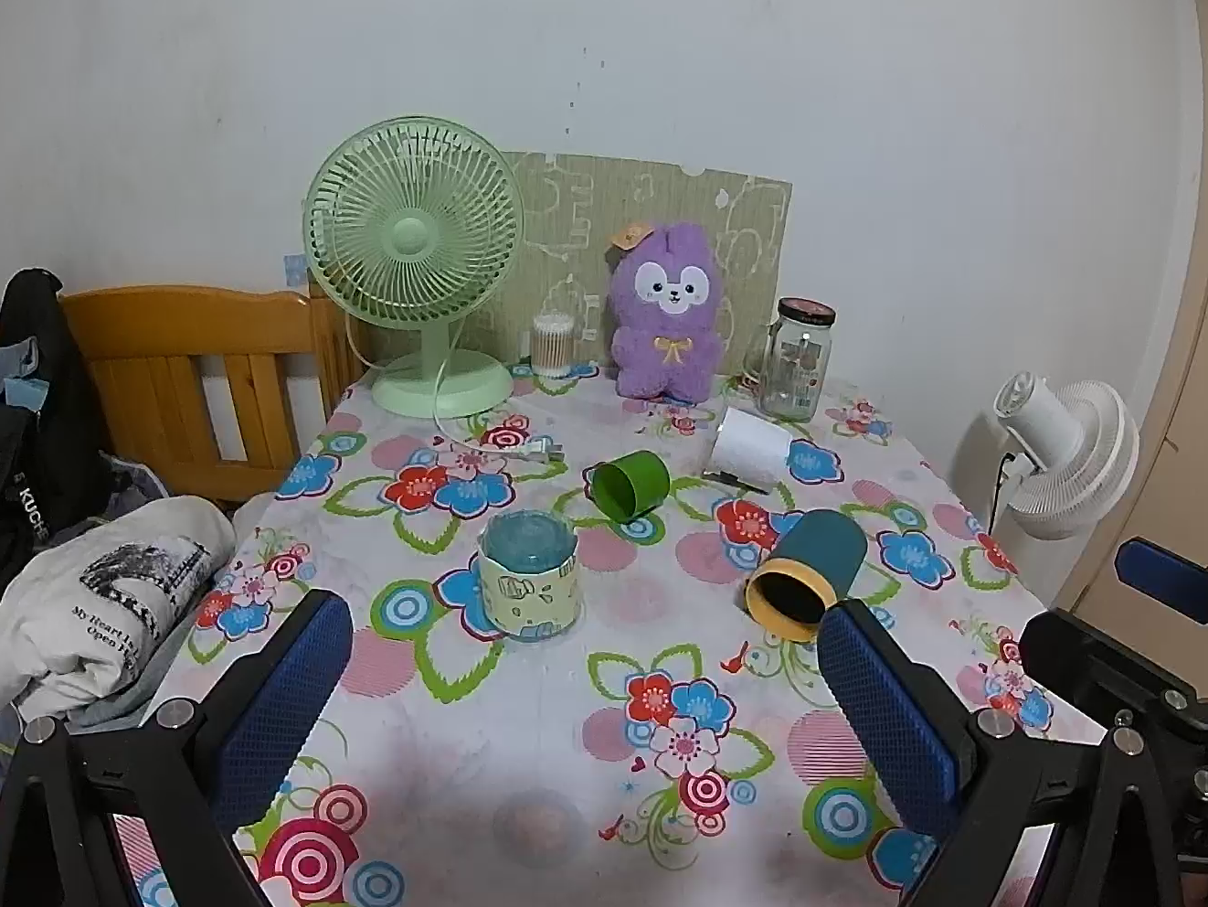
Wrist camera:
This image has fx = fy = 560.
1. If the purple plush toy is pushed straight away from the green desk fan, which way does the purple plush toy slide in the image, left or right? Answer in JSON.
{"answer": "right"}
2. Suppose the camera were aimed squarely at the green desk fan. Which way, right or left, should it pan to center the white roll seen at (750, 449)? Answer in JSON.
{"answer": "right"}
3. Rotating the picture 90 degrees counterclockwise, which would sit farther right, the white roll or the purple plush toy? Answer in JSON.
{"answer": "the white roll"}
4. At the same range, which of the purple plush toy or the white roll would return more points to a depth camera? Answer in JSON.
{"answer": "the purple plush toy"}
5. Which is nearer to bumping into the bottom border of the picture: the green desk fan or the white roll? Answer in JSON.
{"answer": "the white roll"}
